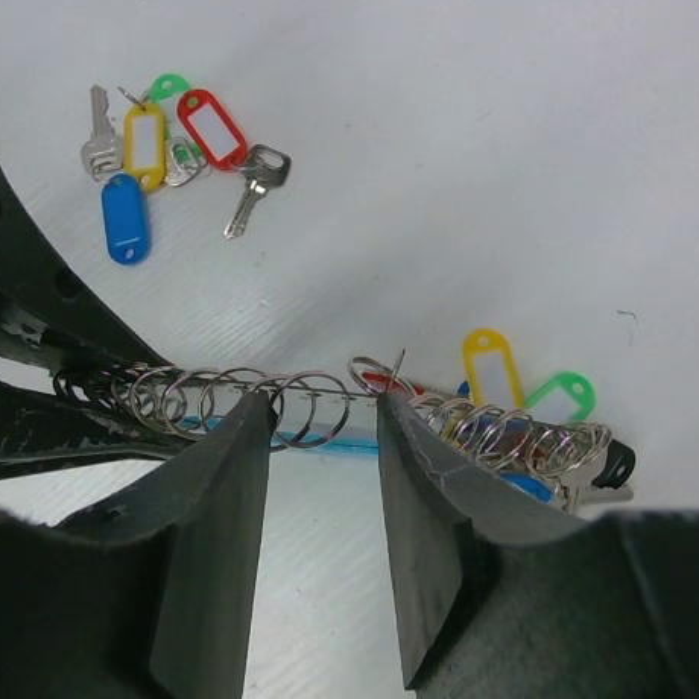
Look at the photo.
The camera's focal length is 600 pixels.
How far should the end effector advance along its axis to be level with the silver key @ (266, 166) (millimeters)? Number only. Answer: 180
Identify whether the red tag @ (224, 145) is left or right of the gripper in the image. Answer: left
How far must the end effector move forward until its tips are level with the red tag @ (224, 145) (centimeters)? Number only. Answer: 18.8
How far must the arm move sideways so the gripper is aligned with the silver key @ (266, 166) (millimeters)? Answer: 30 left
